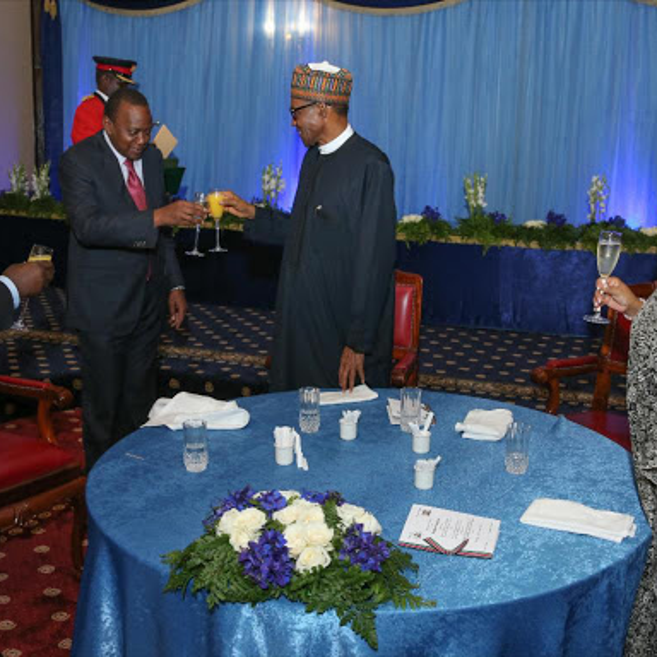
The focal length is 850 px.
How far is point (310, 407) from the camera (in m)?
2.498
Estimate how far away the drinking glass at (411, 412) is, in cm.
255.7
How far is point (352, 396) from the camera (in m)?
2.812
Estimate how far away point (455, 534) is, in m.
1.880
